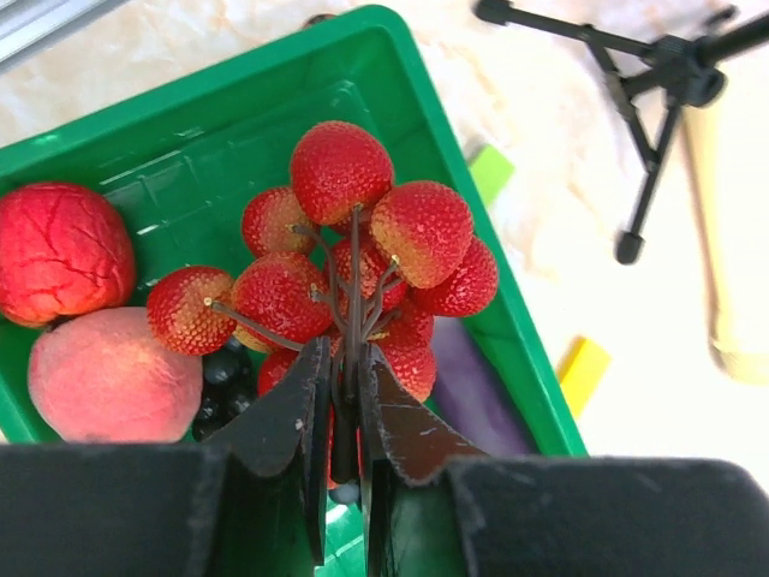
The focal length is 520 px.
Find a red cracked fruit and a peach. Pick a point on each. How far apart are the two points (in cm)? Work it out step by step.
Red cracked fruit: pixel (55, 245), depth ~ 21.7 cm
Peach: pixel (115, 387), depth ~ 21.5 cm
Difference in the image plane ~ 6.5 cm
Depth difference = 21.7 - 21.5 = 0.2 cm
Straight-line distance = sqrt(difference in the image plane**2 + depth difference**2) = sqrt(6.5**2 + 0.2**2) = 6.5 cm
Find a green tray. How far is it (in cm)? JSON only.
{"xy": [179, 150], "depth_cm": 28.2}
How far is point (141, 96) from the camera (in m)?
0.227
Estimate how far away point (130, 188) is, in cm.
28.0
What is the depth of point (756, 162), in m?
0.389
